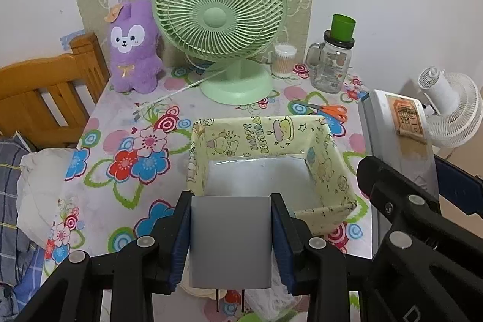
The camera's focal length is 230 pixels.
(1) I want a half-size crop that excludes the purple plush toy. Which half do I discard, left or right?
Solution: left
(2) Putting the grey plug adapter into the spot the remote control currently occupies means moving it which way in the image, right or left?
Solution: right
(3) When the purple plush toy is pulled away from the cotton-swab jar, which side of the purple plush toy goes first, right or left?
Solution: left
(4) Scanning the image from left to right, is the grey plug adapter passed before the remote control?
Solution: yes
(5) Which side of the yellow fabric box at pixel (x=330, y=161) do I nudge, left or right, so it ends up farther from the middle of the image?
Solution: left
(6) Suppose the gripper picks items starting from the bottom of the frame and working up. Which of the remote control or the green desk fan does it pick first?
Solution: the remote control
